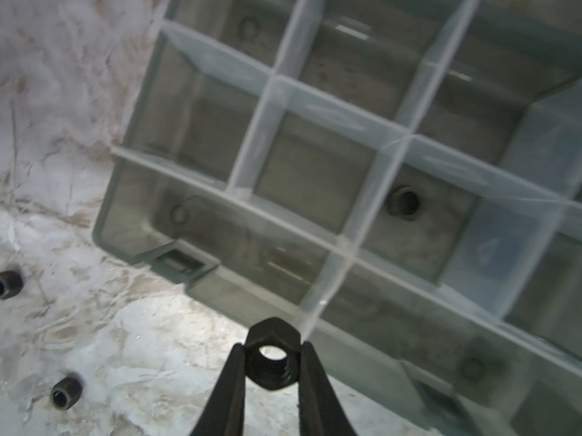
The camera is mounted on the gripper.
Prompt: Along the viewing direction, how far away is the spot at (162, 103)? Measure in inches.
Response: 6.2

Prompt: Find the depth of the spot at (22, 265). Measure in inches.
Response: 8.2

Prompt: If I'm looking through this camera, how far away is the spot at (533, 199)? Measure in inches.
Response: 5.1

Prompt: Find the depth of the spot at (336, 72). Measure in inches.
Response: 6.9

